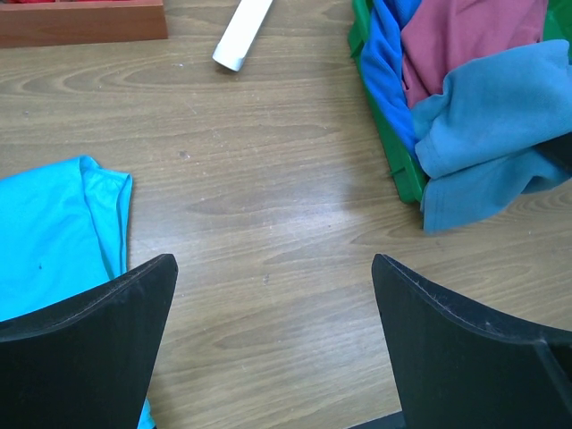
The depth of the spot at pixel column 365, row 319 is 37.3 cm.
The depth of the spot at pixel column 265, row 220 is 36.7 cm.
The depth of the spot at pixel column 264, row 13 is 38.4 cm.
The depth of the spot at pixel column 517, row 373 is 5.6 cm.
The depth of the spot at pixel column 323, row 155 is 39.4 cm.
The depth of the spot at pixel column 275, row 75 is 39.7 cm.
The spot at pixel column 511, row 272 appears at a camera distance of 42.5 cm.
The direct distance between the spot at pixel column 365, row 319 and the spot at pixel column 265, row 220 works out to 15.0 cm.
